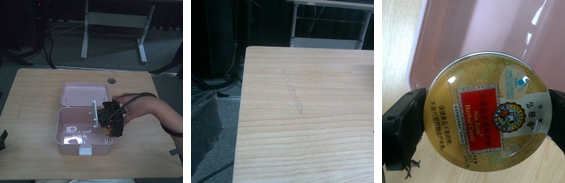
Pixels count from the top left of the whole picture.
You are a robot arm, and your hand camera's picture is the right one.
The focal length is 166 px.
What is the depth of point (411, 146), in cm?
7.5
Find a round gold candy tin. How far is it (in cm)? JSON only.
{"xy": [489, 112], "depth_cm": 8.4}
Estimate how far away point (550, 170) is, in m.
0.336
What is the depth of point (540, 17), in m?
0.239
